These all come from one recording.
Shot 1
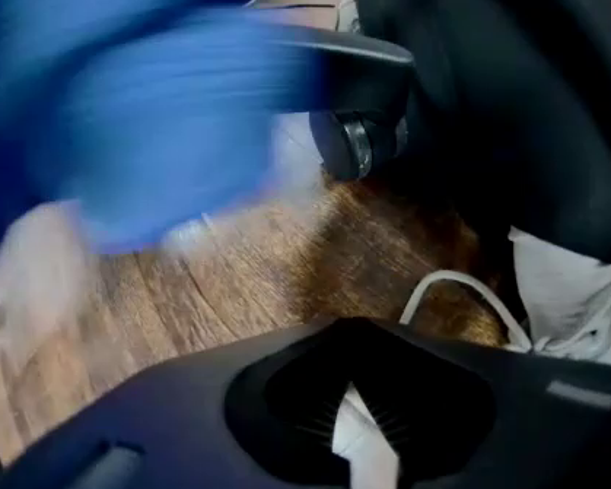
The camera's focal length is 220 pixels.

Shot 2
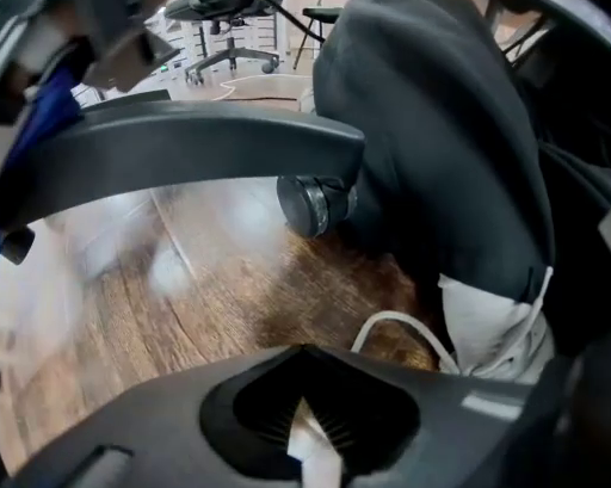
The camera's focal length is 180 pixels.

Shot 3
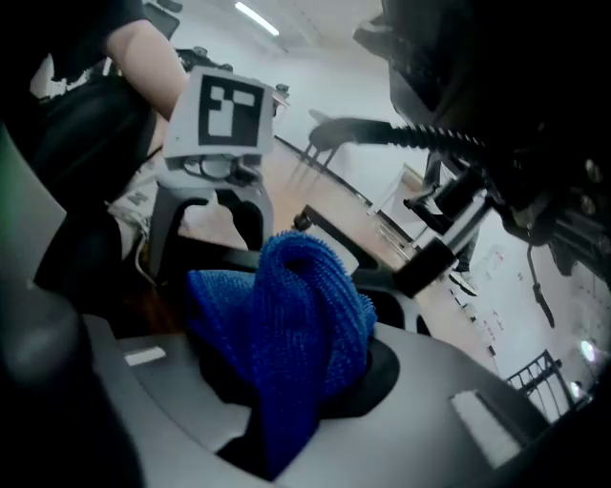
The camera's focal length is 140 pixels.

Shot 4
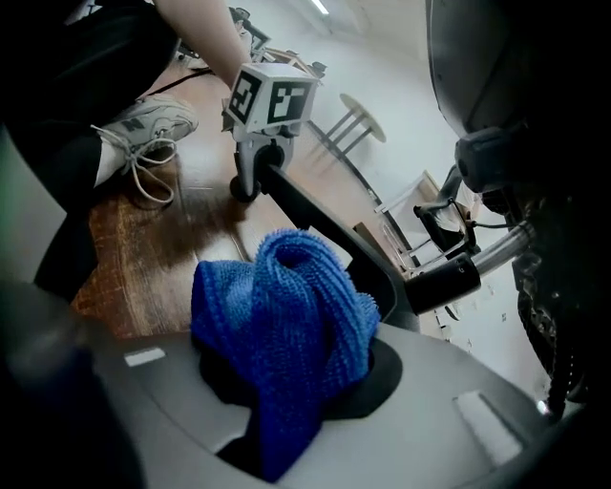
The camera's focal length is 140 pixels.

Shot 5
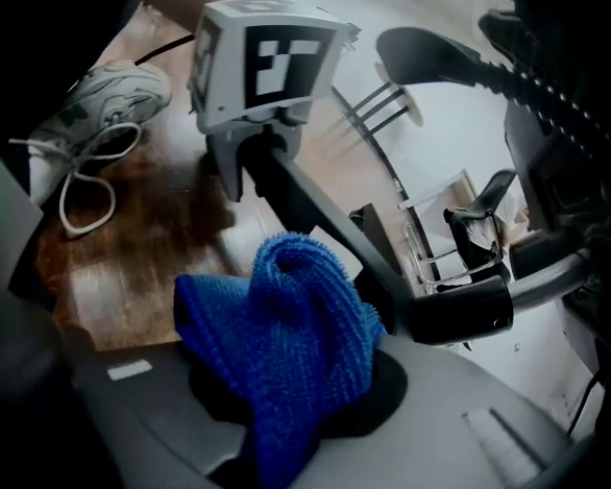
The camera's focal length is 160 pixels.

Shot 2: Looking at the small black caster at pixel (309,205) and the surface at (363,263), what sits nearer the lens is the small black caster at pixel (309,205).
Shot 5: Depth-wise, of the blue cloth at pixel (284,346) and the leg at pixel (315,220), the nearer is the blue cloth.
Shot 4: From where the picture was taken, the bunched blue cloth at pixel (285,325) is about 5.8 cm away.
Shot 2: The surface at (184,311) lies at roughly 12.1 cm from the camera.
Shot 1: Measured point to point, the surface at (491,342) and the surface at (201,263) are 20.6 cm apart.
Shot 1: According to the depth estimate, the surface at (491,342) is 11.1 cm from the camera.
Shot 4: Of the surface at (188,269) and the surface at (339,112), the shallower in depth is the surface at (188,269).
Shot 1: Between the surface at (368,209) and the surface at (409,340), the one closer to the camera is the surface at (409,340).
